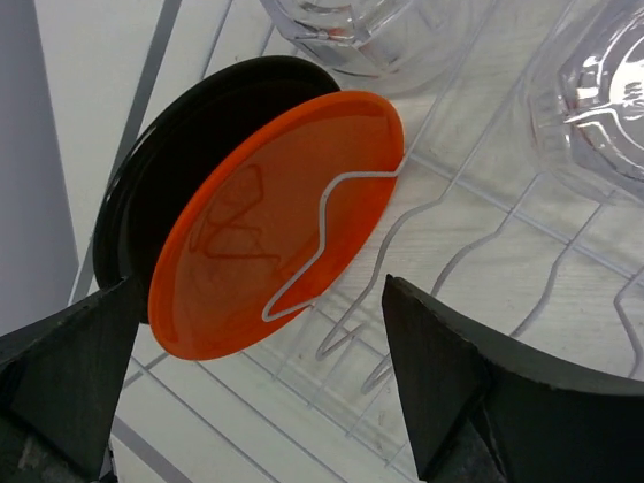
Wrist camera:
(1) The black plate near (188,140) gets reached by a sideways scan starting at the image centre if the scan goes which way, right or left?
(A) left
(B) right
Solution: A
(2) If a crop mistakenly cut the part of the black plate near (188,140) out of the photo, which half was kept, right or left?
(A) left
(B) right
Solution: B
